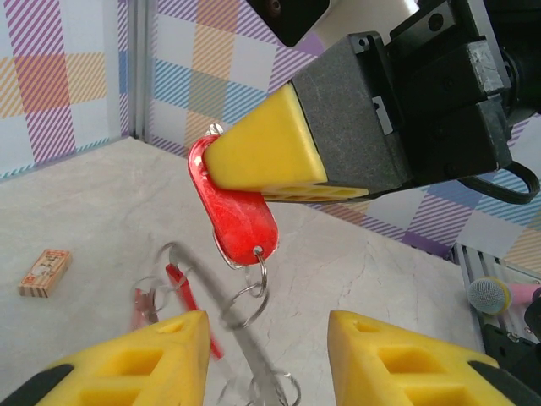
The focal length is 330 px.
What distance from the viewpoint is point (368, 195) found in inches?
5.53

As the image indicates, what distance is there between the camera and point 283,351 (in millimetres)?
359

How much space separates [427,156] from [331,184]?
0.045 meters

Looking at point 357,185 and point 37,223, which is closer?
point 357,185

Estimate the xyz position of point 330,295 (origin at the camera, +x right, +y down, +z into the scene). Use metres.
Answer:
(0.088, 0.123, 0.446)

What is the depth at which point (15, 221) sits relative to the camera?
43.8 cm

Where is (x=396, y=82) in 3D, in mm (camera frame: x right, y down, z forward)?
(53, -49, 133)

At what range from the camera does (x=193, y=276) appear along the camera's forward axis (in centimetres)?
42.4

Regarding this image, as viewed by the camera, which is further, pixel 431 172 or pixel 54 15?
pixel 54 15

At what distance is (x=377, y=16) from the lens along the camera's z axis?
14.8 centimetres

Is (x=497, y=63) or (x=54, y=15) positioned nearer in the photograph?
(x=497, y=63)

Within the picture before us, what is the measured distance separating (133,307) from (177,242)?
12.4 centimetres

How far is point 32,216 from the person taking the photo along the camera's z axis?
453 mm

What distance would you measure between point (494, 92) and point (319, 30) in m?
0.091

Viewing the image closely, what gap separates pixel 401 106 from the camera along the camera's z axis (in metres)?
0.132

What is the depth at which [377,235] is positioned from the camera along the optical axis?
601 millimetres

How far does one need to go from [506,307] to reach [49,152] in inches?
30.97

